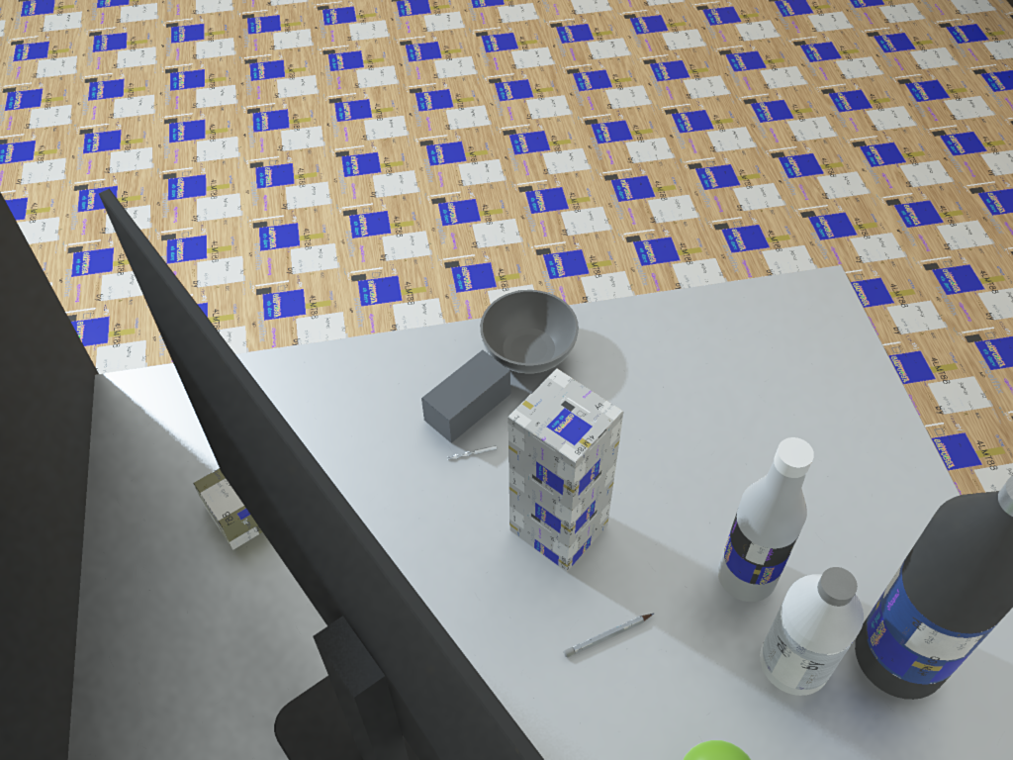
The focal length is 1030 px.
From the camera, the box located at x=227, y=509 is more distant than the bottle located at x=812, y=631 by 16.9 cm.
The range from the camera to the bowl located at x=529, y=331 is 124.4 cm.
Looking through the camera, the spot at pixel x=125, y=121 is about 265.1 cm away.
